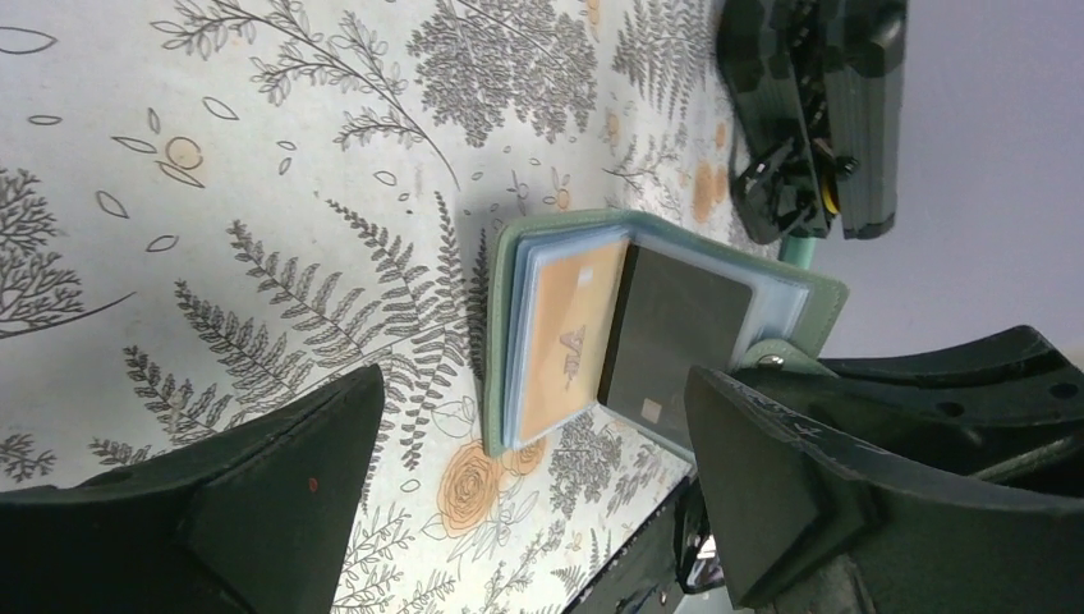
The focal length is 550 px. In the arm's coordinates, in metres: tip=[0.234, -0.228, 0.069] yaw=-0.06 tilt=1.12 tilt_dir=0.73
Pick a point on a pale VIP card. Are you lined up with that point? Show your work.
Pale VIP card: at (580, 278)
Where the gripper would land if it went straight down: (387, 350)
Error right in the picture ~ 0.070 m
Error up in the picture ~ 0.020 m
Picture right, in the arm's axes = (cos(yaw), sin(yaw)) = (cos(-0.06), sin(-0.06)) = (0.998, -0.060)
Picture up, in the arm's axes = (-sin(yaw), cos(yaw)) = (0.060, 0.998)
Move = error right * picture right + error up * picture up = 0.070 * (0.998, -0.060) + 0.020 * (0.060, 0.998) = (0.071, 0.016) m
Goal = tip + move = (0.234, -0.228) + (0.071, 0.016) = (0.305, -0.212) m
Length of the move = sqrt(0.071**2 + 0.016**2) = 0.073 m
Lined up (within 0.02 m)? 0.073 >= 0.02, so no
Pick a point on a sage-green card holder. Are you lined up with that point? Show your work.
Sage-green card holder: at (664, 236)
Where the gripper would land if it went straight down: (387, 350)
Error right in the picture ~ 0.092 m
Error up in the picture ~ 0.037 m
Picture right, in the arm's axes = (cos(yaw), sin(yaw)) = (cos(-0.06), sin(-0.06)) = (0.998, -0.060)
Picture up, in the arm's axes = (-sin(yaw), cos(yaw)) = (0.060, 0.998)
Move = error right * picture right + error up * picture up = 0.092 * (0.998, -0.060) + 0.037 * (0.060, 0.998) = (0.094, 0.031) m
Goal = tip + move = (0.234, -0.228) + (0.094, 0.031) = (0.328, -0.197) m
Length of the move = sqrt(0.094**2 + 0.031**2) = 0.099 m
Lined up (within 0.02 m)? 0.099 >= 0.02, so no
